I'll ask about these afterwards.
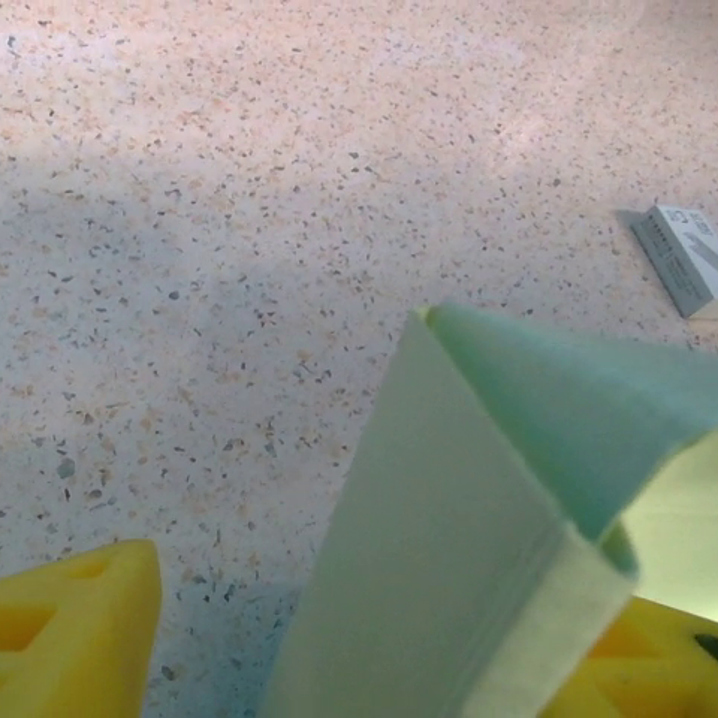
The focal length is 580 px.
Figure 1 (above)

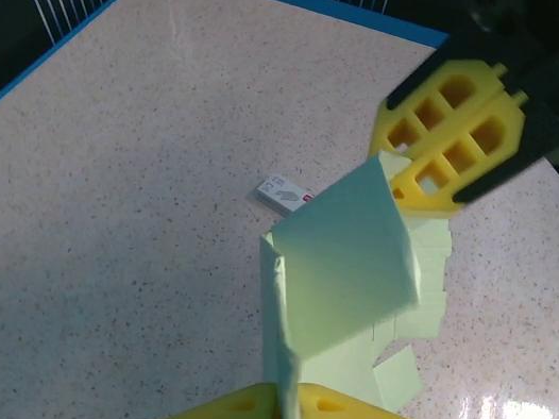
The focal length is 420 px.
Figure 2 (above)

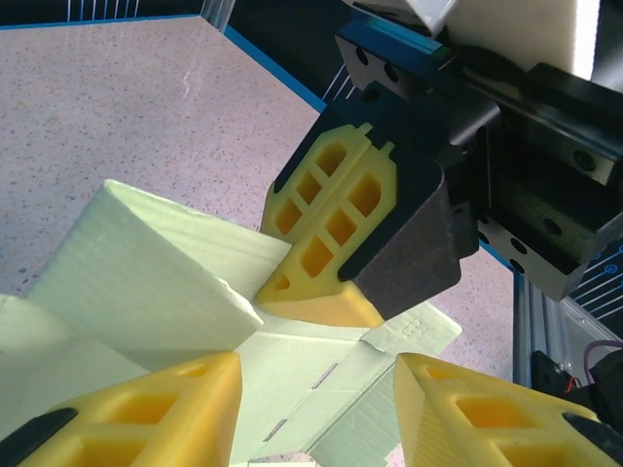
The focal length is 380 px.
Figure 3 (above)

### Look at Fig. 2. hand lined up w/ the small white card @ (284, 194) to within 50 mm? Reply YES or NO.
NO.

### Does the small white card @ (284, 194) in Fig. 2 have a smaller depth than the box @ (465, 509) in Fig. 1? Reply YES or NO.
NO.

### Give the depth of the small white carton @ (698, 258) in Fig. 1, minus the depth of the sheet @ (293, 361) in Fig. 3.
93 mm.

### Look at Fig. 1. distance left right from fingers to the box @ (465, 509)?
17 mm to the right.

